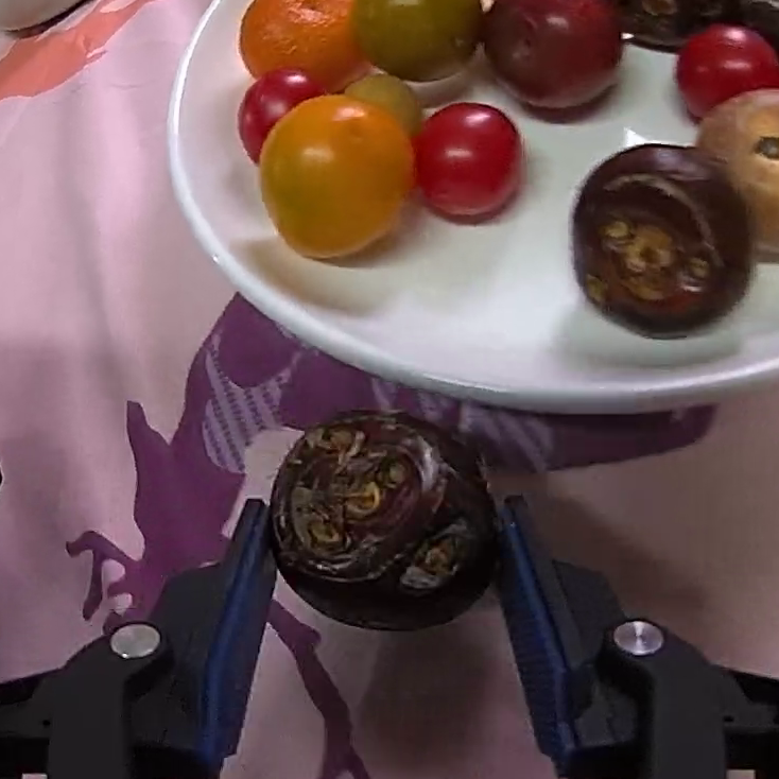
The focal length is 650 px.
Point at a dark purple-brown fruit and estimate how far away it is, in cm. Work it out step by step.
Position in the image: (383, 522)
Edges: (271, 521), (496, 521)
Span in pixels = 496 - 271 = 225 px
Actual span ~ 3.9 cm
Depth = focal length * actual span / span in pixels = 650 * 3.9 / 225 = 11.3 cm
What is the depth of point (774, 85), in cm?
14.0
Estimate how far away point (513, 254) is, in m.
0.17
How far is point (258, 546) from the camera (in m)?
0.11
